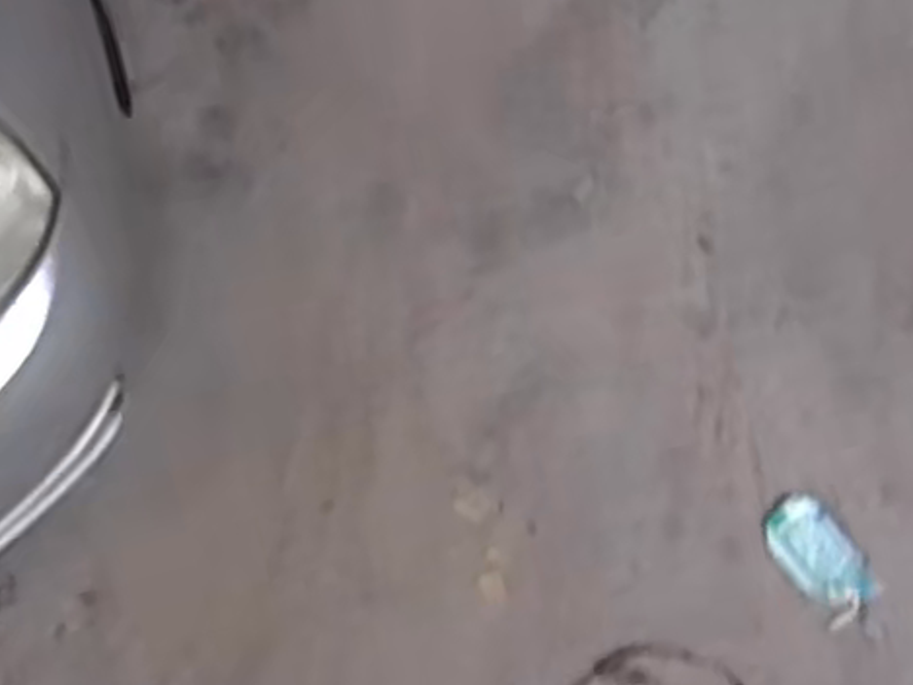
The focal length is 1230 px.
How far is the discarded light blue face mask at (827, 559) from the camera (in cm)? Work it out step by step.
Edges: (772, 503), (868, 615)
Real size ≈ 19.0 cm
Apparent size = √((868 - 772)² + (615 - 503)²) = 148 px
Distance from the camera = focal length · real size / apparent size = 1230 · 19.0 / 148 = 157.9 cm
